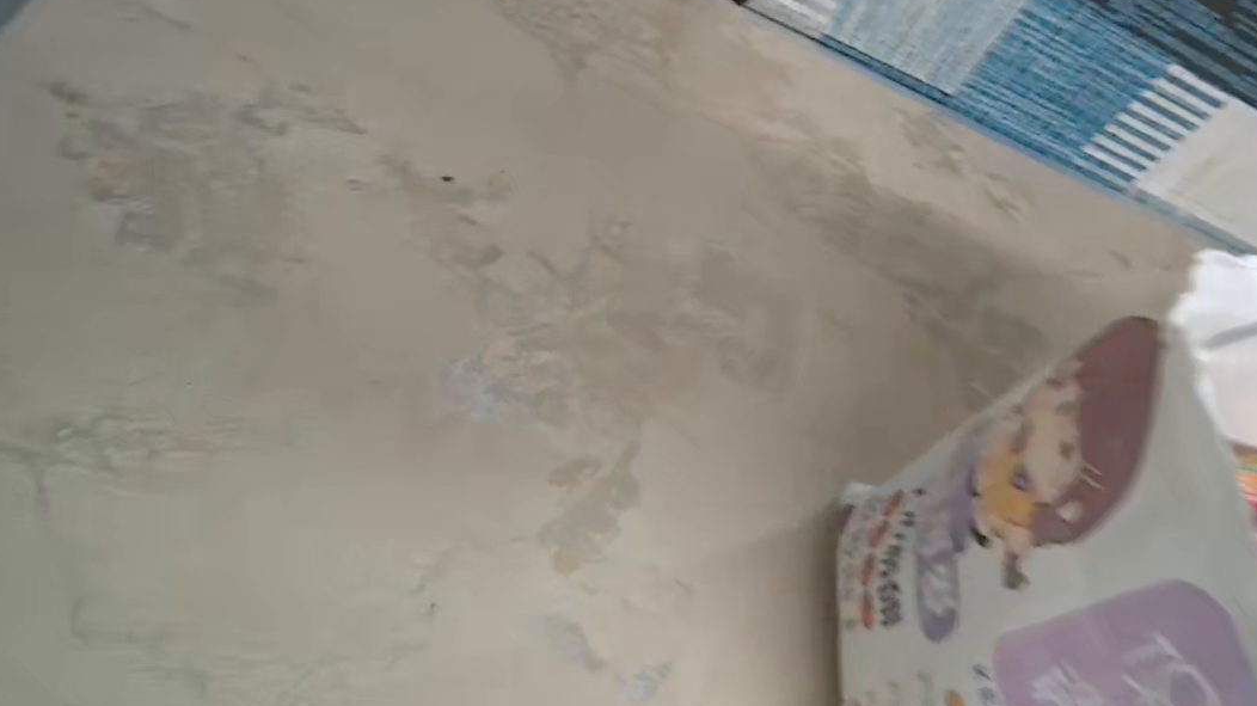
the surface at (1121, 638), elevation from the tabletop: 207 mm
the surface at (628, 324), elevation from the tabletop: 0 mm
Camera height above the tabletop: 374 mm
